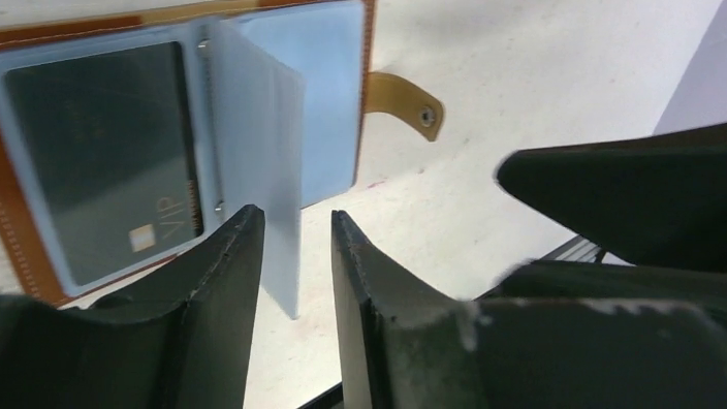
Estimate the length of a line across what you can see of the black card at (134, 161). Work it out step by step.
Actual span ~ 5.2 cm
Opposite edges: (38, 178), (192, 151)
Span in pixels = sqrt((192 - 38)**2 + (178 - 151)**2) = 156 px
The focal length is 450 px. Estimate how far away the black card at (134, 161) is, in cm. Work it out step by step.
Depth = focal length * actual span / span in pixels = 450 * 5.2 / 156 = 15.0 cm
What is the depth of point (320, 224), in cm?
25.4
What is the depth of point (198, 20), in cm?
15.5
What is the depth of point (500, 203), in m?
0.393
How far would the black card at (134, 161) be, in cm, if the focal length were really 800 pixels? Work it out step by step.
Depth = focal length * actual span / span in pixels = 800 * 5.2 / 156 = 26.7 cm
